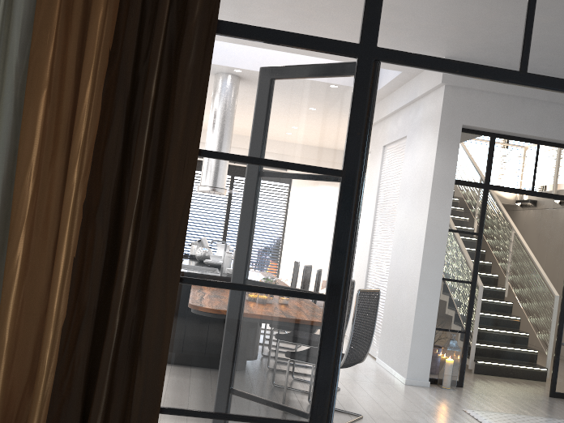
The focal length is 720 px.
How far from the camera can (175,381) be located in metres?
2.86

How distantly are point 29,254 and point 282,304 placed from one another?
3.26 feet

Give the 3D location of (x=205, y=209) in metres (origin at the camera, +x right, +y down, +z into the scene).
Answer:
(-0.31, -0.01, 2.88)

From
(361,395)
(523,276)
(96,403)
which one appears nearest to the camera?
(96,403)

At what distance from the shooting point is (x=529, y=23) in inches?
120

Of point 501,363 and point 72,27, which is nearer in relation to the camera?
point 72,27

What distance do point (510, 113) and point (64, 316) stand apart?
19.5ft

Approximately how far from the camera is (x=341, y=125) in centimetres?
295

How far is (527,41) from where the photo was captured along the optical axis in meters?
3.04

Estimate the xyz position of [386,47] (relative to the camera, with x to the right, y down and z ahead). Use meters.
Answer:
(0.43, -0.68, 2.98)

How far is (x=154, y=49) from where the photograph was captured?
98.9 inches

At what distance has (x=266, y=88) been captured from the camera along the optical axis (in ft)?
9.58

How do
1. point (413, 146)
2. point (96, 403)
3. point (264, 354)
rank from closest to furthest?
point (96, 403) → point (264, 354) → point (413, 146)

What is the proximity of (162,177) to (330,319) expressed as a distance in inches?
36.5

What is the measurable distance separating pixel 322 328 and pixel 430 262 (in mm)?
4563

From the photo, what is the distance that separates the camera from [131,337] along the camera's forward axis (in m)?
2.51

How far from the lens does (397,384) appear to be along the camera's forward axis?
282 inches

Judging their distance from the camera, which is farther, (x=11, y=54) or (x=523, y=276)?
(x=523, y=276)

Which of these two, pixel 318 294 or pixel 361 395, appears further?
pixel 361 395

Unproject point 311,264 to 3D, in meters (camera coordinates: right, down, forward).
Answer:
(0.12, 0.22, 2.93)

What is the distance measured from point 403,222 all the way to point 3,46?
6.09 m

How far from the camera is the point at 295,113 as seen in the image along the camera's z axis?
2.93 meters

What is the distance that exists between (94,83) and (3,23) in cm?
38
